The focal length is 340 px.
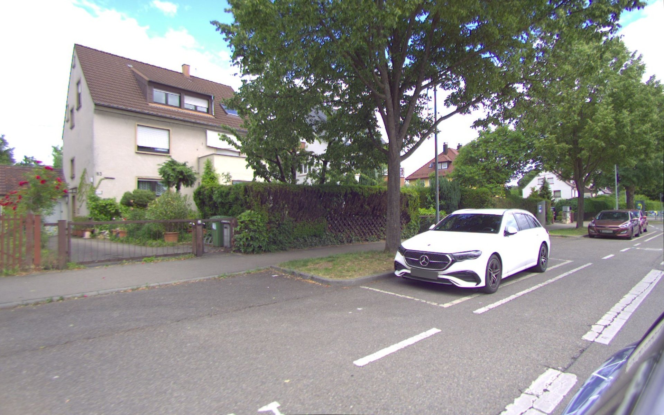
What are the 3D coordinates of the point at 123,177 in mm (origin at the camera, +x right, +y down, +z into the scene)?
(-11163, -1352, 18786)

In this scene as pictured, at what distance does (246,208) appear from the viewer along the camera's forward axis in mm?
11064

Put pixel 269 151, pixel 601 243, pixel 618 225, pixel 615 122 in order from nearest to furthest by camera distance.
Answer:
pixel 269 151 → pixel 601 243 → pixel 618 225 → pixel 615 122

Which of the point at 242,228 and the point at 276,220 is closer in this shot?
the point at 242,228

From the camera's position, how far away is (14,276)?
6.88m

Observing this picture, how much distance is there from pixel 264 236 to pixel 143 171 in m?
12.8

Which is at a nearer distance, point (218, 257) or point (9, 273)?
point (9, 273)

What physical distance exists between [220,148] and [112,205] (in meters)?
7.43

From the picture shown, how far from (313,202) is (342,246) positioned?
181cm

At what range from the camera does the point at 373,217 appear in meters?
14.4

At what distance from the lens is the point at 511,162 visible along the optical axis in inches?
888

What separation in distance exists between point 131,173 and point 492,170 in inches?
855

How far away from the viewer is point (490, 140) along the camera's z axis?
23.3m

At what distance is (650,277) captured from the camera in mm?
7331

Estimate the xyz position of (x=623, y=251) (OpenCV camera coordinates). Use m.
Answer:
(10.00, 1.58, 11.62)

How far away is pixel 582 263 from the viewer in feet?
30.2

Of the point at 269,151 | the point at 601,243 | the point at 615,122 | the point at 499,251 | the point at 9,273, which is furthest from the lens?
the point at 615,122

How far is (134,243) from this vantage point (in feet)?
42.5

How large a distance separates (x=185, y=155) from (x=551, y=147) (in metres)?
22.8

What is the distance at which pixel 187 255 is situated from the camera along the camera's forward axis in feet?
30.5

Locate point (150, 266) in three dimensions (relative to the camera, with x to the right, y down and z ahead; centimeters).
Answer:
(-415, 143, 803)

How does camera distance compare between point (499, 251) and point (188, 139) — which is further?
point (188, 139)

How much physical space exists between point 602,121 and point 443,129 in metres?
13.9
